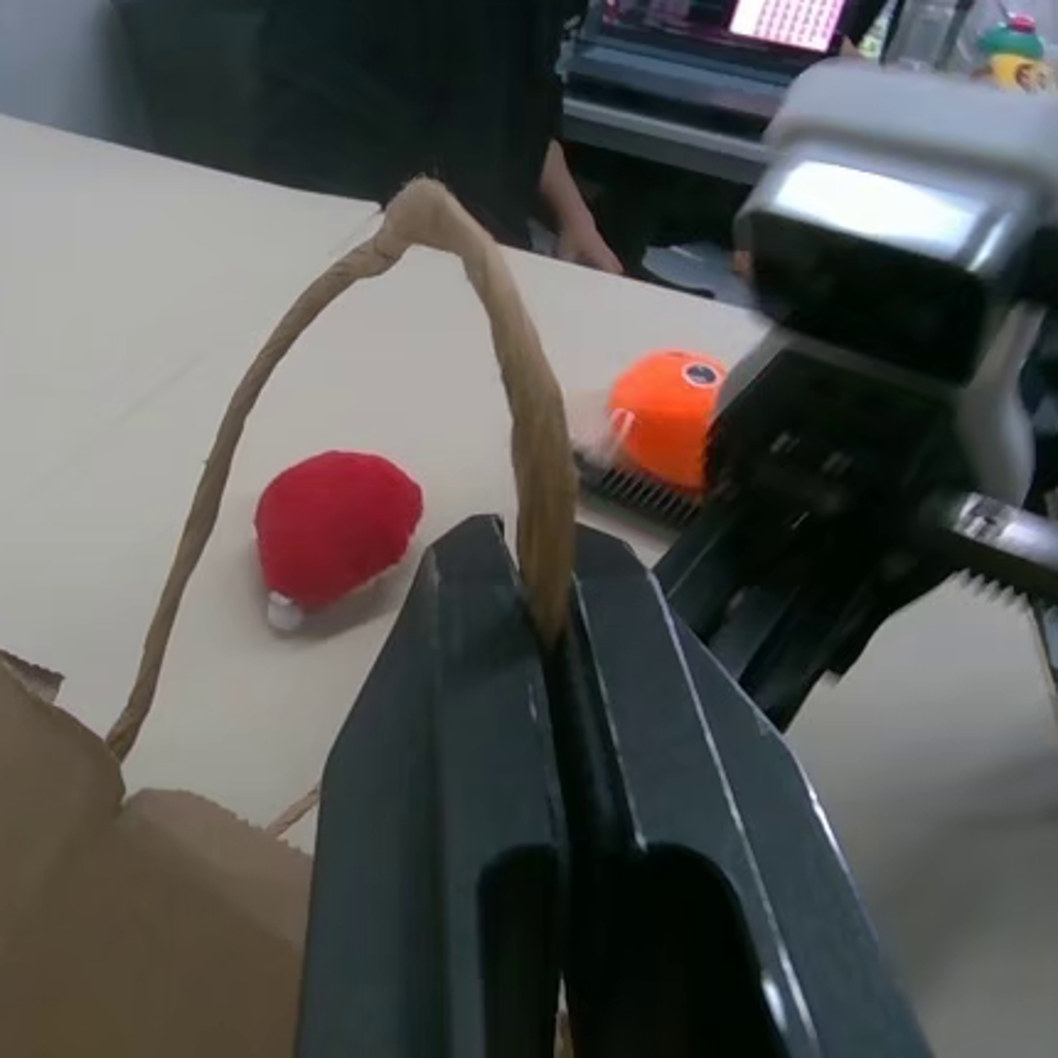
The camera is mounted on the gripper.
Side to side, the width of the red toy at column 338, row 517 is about 66 millimeters.
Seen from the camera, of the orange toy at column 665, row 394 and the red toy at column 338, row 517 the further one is the orange toy.
